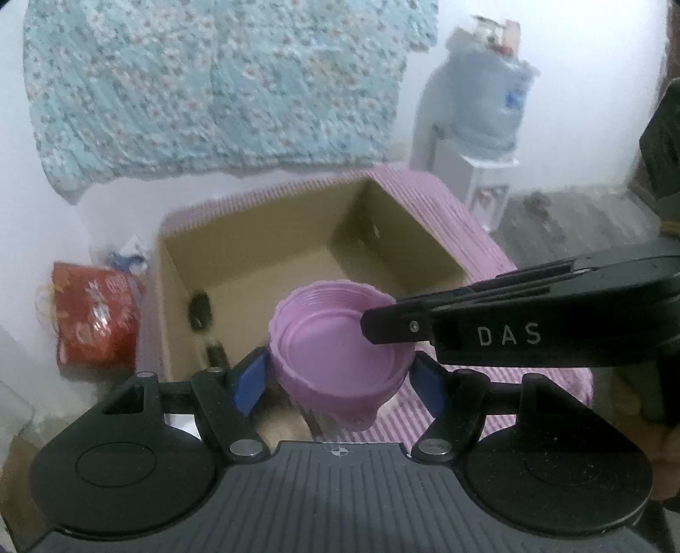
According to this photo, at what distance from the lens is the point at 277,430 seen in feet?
0.841

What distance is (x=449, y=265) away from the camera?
1.113ft

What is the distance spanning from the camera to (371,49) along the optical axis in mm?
808

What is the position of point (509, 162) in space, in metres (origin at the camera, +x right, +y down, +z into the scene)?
(0.623, -0.441, 1.011)

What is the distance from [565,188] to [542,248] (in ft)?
2.469

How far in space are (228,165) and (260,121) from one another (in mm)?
179

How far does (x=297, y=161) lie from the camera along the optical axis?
1.018m

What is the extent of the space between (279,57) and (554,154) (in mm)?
1494

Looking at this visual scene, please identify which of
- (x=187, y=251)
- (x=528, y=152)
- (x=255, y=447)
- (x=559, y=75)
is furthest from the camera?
(x=528, y=152)

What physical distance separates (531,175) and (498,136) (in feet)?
2.345

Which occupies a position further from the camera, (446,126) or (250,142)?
(446,126)

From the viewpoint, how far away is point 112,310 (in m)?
0.659

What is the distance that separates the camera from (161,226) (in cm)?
54.2

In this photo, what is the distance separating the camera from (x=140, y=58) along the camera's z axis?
58.8cm

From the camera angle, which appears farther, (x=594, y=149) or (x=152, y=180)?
(x=594, y=149)

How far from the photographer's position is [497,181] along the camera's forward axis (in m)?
1.045

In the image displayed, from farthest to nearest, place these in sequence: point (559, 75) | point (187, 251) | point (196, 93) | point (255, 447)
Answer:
point (559, 75) > point (196, 93) > point (187, 251) > point (255, 447)

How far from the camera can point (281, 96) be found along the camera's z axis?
2.763ft

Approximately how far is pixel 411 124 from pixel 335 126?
0.298 meters

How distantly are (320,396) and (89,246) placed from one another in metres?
1.204

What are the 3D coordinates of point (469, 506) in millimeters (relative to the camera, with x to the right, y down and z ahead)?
(23, 40, 44)

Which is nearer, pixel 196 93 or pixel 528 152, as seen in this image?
pixel 196 93

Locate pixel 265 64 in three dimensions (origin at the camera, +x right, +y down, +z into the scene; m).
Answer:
(-0.218, -0.625, 0.753)
